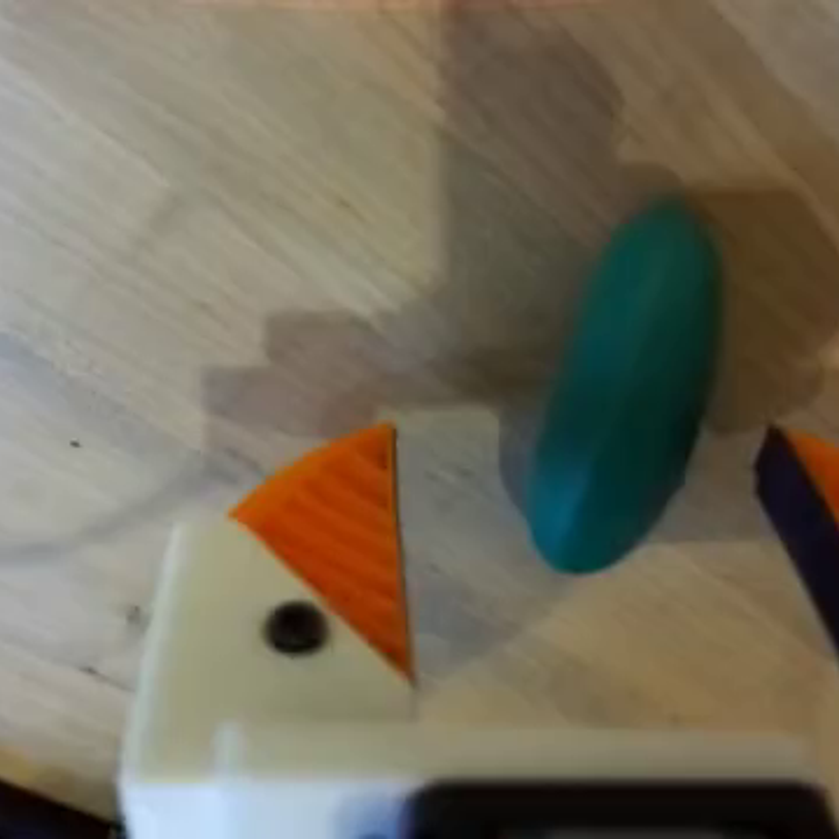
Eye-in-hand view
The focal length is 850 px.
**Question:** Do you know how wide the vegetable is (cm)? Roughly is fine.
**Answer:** Maybe 3 cm.

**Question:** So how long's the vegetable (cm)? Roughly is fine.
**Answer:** 9 cm.

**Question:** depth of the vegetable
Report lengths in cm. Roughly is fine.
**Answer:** Close to 17 cm.

